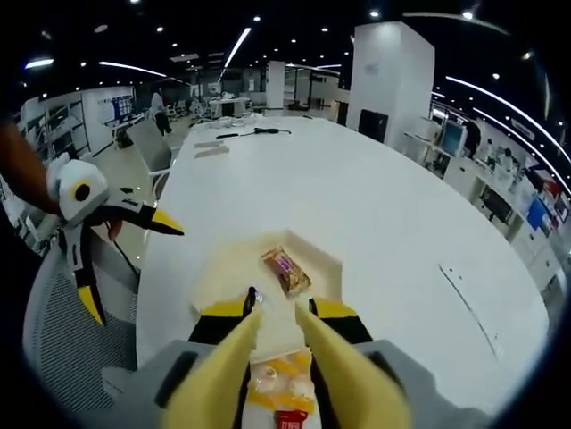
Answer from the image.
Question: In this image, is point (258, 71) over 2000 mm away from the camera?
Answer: yes

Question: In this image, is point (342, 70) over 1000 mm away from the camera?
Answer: yes

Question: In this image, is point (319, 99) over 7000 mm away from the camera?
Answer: no

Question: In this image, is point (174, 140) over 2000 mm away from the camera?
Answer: yes

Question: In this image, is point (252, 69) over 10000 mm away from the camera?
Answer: no

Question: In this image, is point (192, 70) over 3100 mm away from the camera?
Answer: yes

